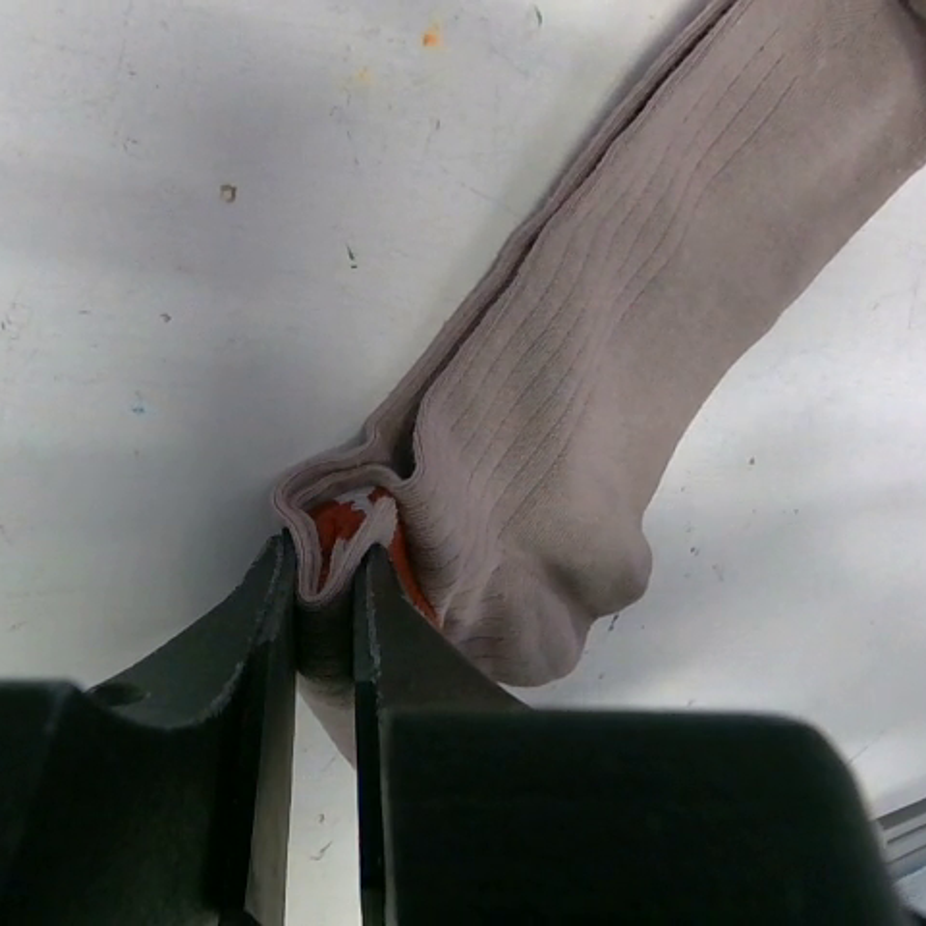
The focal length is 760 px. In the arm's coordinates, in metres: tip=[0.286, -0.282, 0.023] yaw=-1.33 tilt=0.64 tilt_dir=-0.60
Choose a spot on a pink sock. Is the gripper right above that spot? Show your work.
Pink sock: at (658, 386)
Spot straight below the gripper: (333, 557)
Offset right in the image: about 0.095 m
Offset up in the image: about 0.017 m
Image right, in the arm's axes = (cos(yaw), sin(yaw)) = (cos(-1.33), sin(-1.33)) = (0.238, -0.971)
Image up, in the arm's axes = (-sin(yaw), cos(yaw)) = (0.971, 0.238)
Move = offset right * image right + offset up * image up = 0.095 * (0.238, -0.971) + 0.017 * (0.971, 0.238) = (0.039, -0.088) m
Goal = tip + move = (0.286, -0.282) + (0.039, -0.088) = (0.325, -0.370) m
Distance to move = sqrt(0.039^2 + (-0.088)^2) = 0.096 m
Lined up (within 0.02 m)? 0.096 >= 0.02, so no
